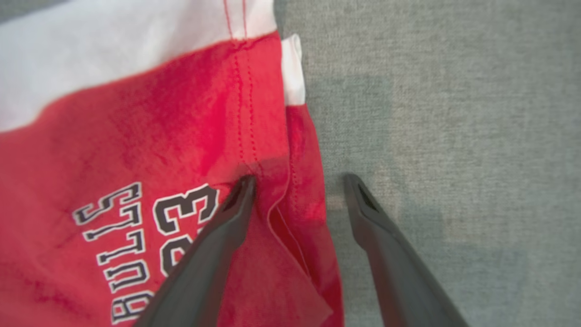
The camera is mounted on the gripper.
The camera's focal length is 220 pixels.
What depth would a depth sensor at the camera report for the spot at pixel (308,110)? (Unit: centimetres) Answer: approximately 9.2 cm
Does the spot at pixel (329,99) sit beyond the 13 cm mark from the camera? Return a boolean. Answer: false
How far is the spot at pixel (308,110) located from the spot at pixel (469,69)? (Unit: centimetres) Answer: approximately 6.4 cm
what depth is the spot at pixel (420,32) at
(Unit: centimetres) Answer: approximately 8.5 cm
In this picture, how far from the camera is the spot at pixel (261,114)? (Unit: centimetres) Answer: approximately 8.9 cm
